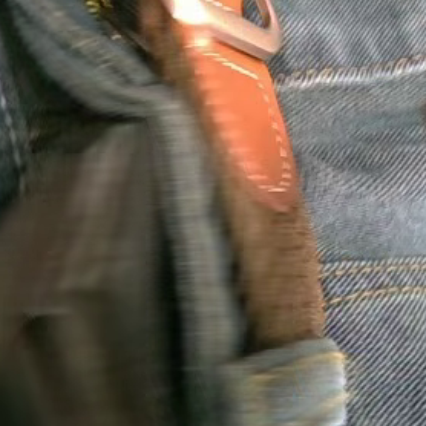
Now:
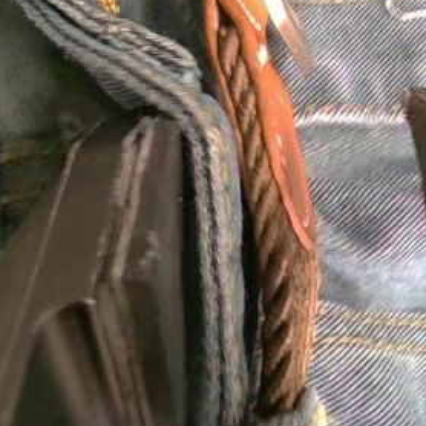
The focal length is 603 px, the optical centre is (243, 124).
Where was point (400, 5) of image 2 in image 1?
out of view
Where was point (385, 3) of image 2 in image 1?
out of view
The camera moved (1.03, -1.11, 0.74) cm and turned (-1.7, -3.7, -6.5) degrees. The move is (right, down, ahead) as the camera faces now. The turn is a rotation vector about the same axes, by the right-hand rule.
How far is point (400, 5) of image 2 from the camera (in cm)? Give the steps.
In image 1: out of view, so can't triangulate
Depth by eye ≈ 13.6 cm
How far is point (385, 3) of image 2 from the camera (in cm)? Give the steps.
In image 1: out of view, so can't triangulate
Depth by eye ≈ 13.6 cm
